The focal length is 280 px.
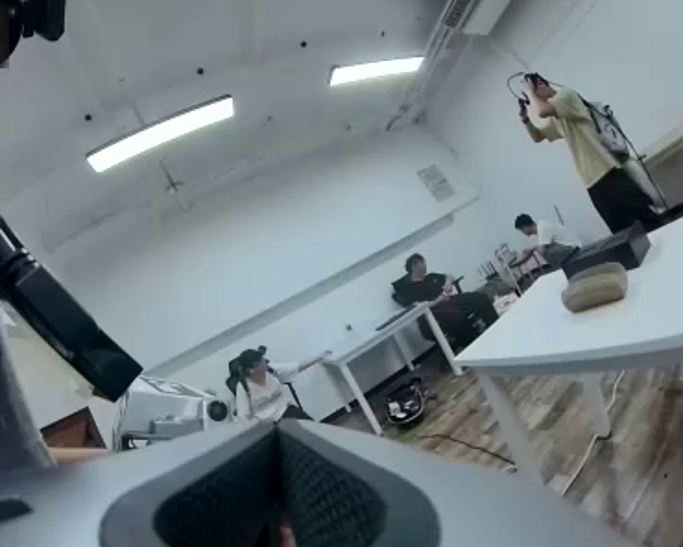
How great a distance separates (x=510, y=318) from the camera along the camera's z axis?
882 mm

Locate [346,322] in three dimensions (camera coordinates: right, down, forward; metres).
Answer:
(0.061, 0.552, 3.166)

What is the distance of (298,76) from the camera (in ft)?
8.342

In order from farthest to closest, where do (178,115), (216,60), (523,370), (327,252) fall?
(327,252), (216,60), (178,115), (523,370)

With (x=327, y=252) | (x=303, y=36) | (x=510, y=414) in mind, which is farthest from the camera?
(x=327, y=252)

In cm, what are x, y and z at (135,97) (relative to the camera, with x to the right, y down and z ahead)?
(-160.8, -150.9, 168.0)

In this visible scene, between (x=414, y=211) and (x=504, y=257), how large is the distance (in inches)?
56.77

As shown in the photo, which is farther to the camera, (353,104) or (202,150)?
(353,104)

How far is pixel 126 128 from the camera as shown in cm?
182.9

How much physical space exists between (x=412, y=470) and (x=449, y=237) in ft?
13.534

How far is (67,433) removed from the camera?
5.598 feet

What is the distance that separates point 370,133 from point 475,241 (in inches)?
84.01

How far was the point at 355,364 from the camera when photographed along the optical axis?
3.045 meters

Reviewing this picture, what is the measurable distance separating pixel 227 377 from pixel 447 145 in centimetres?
455.5

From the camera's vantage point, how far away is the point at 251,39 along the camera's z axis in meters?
1.925

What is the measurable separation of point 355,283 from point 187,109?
2457 millimetres

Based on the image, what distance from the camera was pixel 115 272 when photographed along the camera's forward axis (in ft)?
8.019

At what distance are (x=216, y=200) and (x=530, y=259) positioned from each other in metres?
4.217

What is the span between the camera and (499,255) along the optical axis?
3.743 metres

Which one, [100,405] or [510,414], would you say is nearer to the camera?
[510,414]

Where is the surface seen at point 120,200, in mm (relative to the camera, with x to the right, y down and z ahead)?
(-2335, -833, 2366)

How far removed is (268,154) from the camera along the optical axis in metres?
2.986

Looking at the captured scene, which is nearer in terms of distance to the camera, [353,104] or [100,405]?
[100,405]
